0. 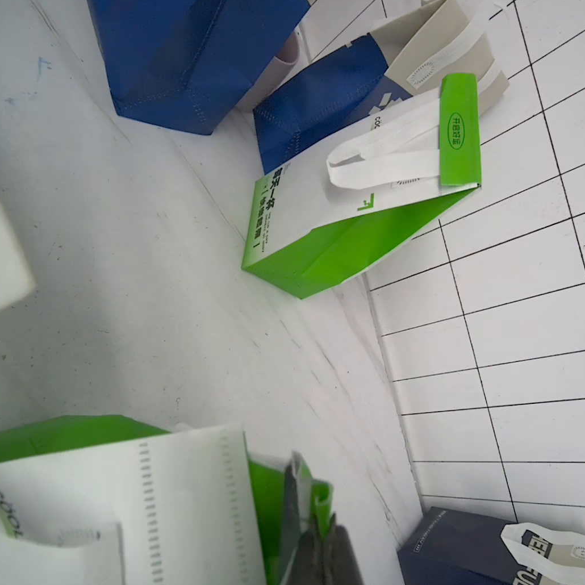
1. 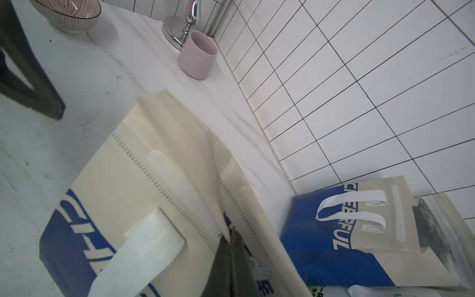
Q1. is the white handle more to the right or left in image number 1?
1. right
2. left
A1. 1

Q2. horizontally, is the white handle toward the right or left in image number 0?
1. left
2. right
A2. 2

